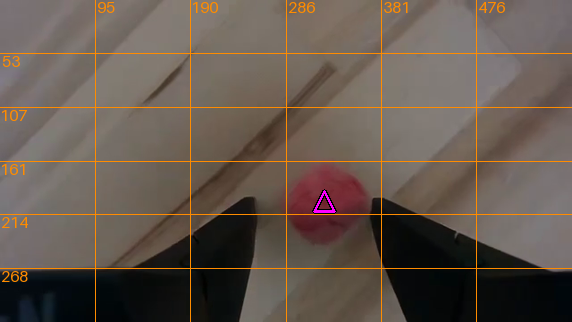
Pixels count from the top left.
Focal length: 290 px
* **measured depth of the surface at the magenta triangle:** 11 cm
